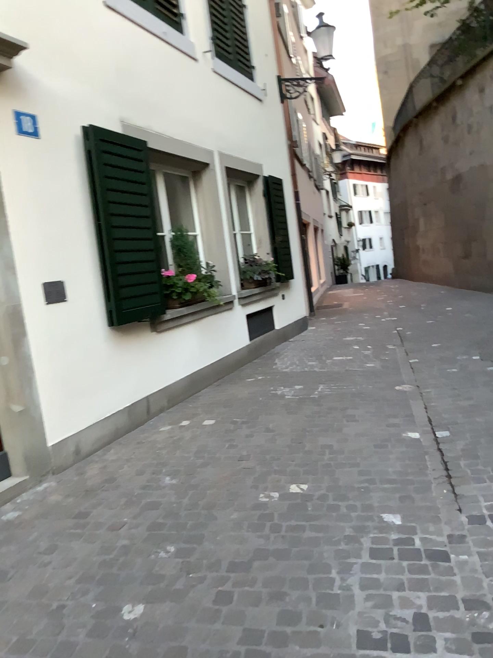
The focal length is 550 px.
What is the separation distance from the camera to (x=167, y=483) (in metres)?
3.31

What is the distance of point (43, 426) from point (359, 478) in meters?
2.04

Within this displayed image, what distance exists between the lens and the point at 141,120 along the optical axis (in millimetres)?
4977

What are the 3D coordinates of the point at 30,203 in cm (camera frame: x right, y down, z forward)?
(-142, -78, 361)

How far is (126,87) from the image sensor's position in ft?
15.8

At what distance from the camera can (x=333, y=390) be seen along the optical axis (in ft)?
16.2

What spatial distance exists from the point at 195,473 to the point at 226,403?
1457 millimetres

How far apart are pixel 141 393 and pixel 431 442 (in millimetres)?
2412

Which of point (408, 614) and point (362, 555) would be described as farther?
point (362, 555)

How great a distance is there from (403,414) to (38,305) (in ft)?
9.07

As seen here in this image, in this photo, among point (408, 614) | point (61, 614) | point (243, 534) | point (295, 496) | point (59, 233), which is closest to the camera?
point (408, 614)

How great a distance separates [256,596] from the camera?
218cm

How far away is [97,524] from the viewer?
2873mm

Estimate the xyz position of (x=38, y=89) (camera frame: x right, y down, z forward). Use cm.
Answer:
(-143, -160, 378)

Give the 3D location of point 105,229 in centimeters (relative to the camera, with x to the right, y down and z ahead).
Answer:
(-109, -72, 425)

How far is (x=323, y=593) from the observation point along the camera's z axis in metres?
2.16

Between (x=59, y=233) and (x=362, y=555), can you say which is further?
(x=59, y=233)

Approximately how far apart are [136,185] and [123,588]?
3296 millimetres

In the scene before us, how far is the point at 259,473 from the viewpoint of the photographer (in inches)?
132

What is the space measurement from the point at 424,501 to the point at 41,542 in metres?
1.95

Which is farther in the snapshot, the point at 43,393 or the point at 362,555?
the point at 43,393

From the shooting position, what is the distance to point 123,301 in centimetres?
448

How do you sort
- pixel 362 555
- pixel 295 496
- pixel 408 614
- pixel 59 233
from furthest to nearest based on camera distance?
pixel 59 233, pixel 295 496, pixel 362 555, pixel 408 614
